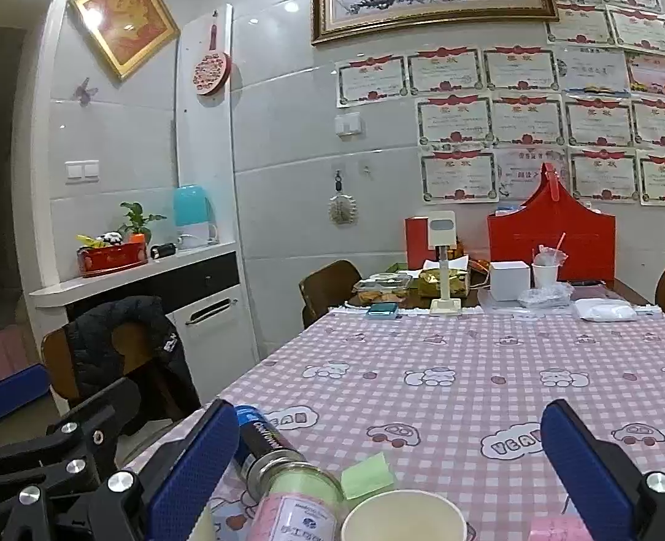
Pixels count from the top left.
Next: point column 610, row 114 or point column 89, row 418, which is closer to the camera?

Of point column 610, row 114 and point column 89, row 418, the shallower in depth is point column 89, row 418.

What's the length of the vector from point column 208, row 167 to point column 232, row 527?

As the crow flies, point column 208, row 167 to point column 232, row 527 is 1625 millimeters.

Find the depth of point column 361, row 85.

Point column 361, row 85 sits 1350 millimeters from the camera.

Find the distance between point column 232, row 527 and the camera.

Seen from the camera, point column 232, row 527 lies at a depth of 287 millimeters.

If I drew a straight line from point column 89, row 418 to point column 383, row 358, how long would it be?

Point column 89, row 418 and point column 383, row 358 are 563 millimeters apart.

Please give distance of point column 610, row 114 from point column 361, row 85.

The Euclidean distance from point column 610, row 114 to point column 361, row 85 measures 938 millimeters.

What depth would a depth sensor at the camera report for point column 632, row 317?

Point column 632, row 317 lies at roughly 614 millimeters from the camera.

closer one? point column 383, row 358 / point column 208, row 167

When point column 383, row 358 and point column 208, row 167 are compared by distance to the camera, the closer is point column 383, row 358.

